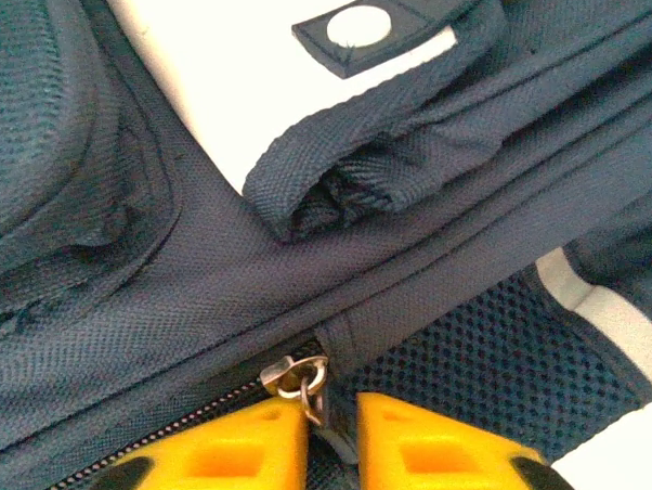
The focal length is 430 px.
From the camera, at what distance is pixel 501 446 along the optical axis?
6.7cm

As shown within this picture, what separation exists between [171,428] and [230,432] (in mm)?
31

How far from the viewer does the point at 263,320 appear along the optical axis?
0.093m

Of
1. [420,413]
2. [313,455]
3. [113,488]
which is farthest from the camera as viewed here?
[313,455]

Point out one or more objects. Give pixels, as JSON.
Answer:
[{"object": "student bag", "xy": [147, 293]}]

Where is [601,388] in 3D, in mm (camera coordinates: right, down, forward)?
(88, 46, 133)

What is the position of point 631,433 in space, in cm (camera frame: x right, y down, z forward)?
(12.7, 7.8, 17.2)

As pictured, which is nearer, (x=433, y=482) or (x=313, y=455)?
(x=433, y=482)

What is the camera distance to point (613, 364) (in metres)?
0.134

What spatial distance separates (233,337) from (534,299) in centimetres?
10.5

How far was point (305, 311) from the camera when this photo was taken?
9.5 centimetres

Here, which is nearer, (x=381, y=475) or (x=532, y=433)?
(x=381, y=475)

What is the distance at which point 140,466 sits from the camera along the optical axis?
0.061 meters

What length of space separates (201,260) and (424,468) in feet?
0.195

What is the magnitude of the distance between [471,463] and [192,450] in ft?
0.143

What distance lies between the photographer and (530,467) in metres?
0.060

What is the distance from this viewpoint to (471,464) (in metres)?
0.065

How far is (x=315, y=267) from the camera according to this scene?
3.74 inches
